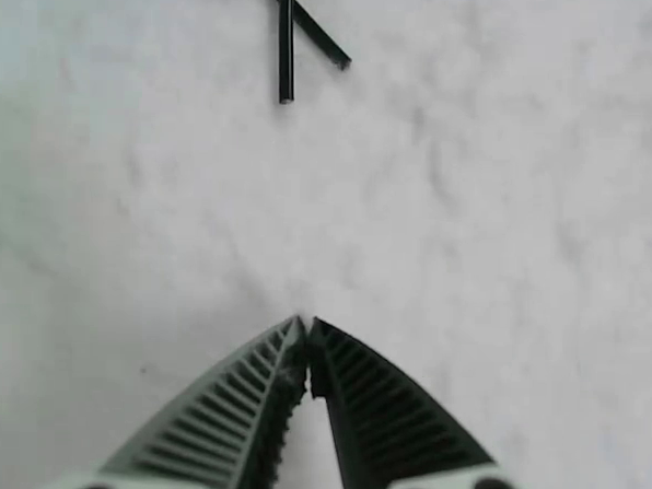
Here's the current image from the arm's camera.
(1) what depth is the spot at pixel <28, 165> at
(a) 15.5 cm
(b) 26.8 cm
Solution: a
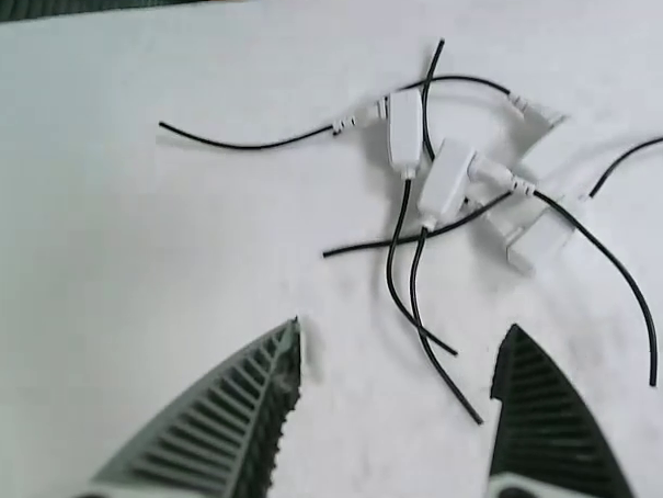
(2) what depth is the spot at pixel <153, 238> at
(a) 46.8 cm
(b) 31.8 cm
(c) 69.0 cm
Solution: b
